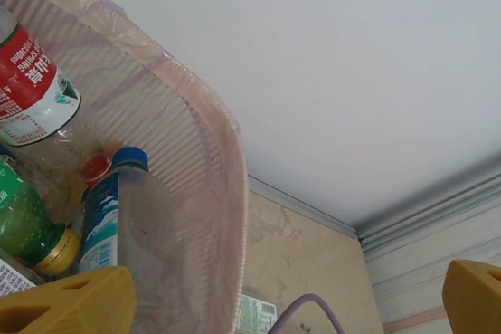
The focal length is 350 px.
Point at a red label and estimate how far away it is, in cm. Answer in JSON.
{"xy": [25, 70], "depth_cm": 22.3}
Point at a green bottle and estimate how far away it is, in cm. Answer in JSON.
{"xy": [45, 246], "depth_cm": 21.9}
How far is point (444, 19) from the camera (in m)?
0.622
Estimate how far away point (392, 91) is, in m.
0.738
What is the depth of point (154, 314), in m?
0.233
